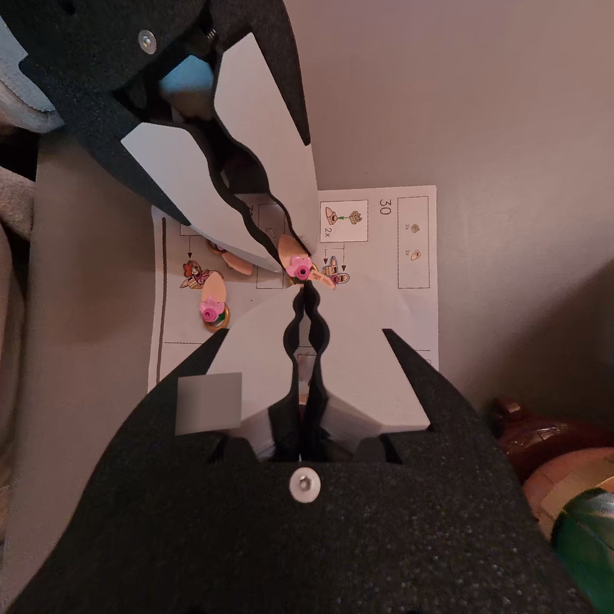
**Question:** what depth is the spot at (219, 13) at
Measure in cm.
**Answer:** 8.9 cm

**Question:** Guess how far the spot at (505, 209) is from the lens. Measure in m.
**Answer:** 0.147 m

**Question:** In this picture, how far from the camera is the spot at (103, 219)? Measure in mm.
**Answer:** 182 mm

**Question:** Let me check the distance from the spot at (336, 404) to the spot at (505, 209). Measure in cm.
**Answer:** 15.4 cm

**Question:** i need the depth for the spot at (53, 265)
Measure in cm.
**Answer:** 18.4 cm

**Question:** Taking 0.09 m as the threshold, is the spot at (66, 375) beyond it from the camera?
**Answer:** yes

